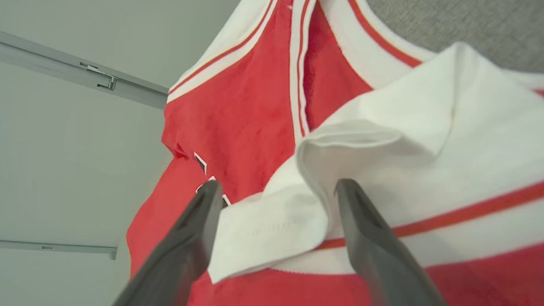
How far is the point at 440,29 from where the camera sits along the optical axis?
0.120m

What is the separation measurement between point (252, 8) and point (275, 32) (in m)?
0.057

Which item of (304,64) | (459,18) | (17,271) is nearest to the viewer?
(459,18)

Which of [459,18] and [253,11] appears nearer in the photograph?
[459,18]

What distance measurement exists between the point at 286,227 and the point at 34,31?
2.058 ft

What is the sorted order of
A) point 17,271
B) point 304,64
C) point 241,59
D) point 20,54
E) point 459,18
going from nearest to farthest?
point 459,18 < point 304,64 < point 241,59 < point 20,54 < point 17,271

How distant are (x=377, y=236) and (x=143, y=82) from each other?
662mm

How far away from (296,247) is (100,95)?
0.661 meters

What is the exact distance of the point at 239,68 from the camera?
23.3cm

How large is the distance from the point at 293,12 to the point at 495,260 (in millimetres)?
155

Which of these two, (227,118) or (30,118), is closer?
(227,118)

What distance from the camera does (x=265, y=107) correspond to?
0.649 feet

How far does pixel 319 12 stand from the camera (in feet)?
0.590

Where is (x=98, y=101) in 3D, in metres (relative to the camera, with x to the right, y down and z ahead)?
(-0.378, -0.112, 0.651)

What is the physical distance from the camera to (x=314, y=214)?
0.124 m

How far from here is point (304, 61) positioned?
173 mm

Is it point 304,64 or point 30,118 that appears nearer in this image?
point 304,64

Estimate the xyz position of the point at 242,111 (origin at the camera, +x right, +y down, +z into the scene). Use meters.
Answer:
(-0.020, -0.030, 0.214)

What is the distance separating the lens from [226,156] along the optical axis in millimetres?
207

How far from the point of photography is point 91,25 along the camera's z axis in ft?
1.763

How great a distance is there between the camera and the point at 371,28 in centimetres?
14.7

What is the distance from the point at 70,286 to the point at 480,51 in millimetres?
1418

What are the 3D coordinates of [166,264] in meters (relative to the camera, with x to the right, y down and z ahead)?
(-0.025, 0.027, 0.071)
